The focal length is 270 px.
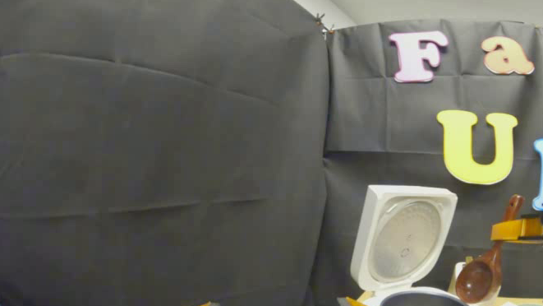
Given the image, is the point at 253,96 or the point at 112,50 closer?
the point at 112,50

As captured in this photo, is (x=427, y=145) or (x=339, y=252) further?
(x=339, y=252)

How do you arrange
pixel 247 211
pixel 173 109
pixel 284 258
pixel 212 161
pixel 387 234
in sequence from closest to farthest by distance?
pixel 387 234
pixel 173 109
pixel 212 161
pixel 247 211
pixel 284 258

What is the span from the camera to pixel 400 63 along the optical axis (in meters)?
1.180

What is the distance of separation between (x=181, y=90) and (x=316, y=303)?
1277 mm

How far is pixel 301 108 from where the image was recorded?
1.204 m

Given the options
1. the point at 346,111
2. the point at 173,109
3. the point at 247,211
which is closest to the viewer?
the point at 173,109

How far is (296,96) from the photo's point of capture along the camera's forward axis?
118.6cm

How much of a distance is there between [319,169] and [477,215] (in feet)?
2.584

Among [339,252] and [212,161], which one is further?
[339,252]

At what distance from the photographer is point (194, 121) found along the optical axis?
0.768 meters

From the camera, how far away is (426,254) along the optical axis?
55.1cm

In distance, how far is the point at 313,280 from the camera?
1.181 meters

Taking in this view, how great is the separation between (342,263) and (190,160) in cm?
88.6

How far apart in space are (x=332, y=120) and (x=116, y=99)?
41.48 inches

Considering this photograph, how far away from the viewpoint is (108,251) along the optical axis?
52.8cm

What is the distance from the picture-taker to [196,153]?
768 millimetres

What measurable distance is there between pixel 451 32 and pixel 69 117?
1.622m

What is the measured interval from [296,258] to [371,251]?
26.12 inches

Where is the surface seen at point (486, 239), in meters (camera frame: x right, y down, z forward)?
(0.891, 0.359, 0.752)

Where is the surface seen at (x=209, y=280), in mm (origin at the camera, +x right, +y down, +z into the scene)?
(-208, 466, 744)

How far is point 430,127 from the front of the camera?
3.333 feet

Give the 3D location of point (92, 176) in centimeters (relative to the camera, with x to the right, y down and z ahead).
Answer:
(-43.0, 4.7, 52.4)
